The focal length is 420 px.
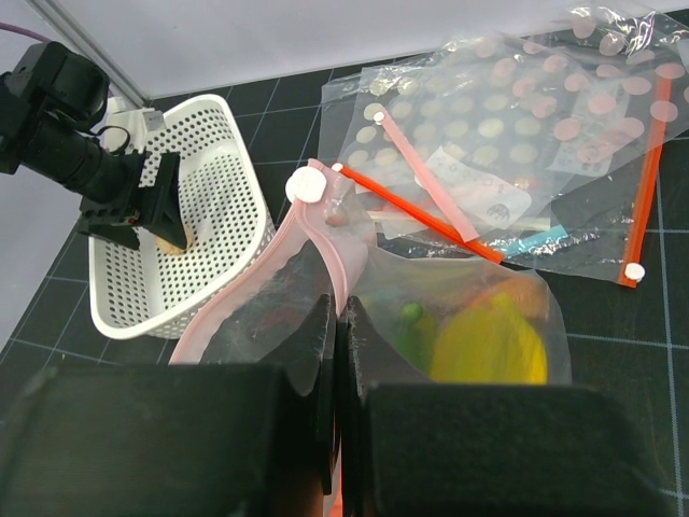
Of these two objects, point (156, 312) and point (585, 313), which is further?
point (156, 312)

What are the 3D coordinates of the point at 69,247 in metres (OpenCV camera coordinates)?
(-0.471, -0.018, 0.712)

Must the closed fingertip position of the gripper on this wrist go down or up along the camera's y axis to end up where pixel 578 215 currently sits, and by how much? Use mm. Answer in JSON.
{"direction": "up", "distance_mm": 59}

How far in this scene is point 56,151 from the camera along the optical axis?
0.395m

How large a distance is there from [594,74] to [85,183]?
56.4cm

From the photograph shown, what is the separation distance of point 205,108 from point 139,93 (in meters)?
0.353

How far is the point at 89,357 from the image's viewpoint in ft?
1.869

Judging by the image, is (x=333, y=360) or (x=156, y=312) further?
(x=156, y=312)

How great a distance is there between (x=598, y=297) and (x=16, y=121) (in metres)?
0.528

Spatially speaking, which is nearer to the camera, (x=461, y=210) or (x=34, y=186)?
(x=461, y=210)

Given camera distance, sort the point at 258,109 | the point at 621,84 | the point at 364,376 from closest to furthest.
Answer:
the point at 364,376 < the point at 621,84 < the point at 258,109

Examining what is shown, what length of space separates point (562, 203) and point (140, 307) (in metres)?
0.515

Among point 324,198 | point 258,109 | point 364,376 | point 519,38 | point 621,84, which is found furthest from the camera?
point 258,109

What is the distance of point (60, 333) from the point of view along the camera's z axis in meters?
0.614

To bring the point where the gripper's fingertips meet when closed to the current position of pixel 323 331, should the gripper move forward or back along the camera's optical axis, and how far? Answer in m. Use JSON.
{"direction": "back", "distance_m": 0.044}

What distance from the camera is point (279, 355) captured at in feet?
0.295

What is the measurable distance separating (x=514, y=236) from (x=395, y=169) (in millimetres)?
171

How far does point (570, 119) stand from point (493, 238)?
0.166 meters

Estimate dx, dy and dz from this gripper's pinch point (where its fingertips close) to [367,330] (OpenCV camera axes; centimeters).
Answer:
(0.8, 0.0, -4.2)

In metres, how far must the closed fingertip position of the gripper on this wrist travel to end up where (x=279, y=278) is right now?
0.039

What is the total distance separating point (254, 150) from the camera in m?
0.651

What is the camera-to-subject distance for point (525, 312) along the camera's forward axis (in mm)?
375

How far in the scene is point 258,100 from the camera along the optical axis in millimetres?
711

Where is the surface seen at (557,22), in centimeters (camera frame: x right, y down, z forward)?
(27.1, -30.2, 53.5)

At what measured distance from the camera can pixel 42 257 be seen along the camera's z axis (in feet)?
2.330

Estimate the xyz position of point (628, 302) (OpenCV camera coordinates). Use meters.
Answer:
(0.244, 0.038, 0.361)

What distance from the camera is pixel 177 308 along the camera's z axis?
43.3 cm
